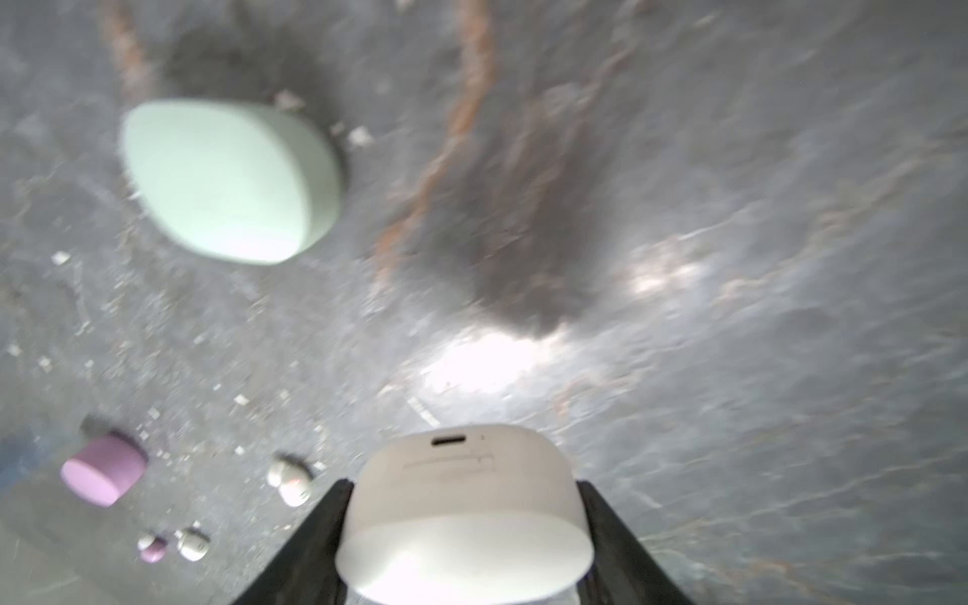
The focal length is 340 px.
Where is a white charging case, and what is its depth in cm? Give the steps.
Location: (465, 526)
Opposite edges: (345, 515), (585, 515)
Span in pixels = 585 - 345 = 240 px
Actual span ≈ 5.2 cm
Distance = focal length · actual span / span in pixels = 340 · 5.2 / 240 = 7.4 cm
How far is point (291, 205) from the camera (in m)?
0.091
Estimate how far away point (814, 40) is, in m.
0.071
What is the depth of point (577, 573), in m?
0.076
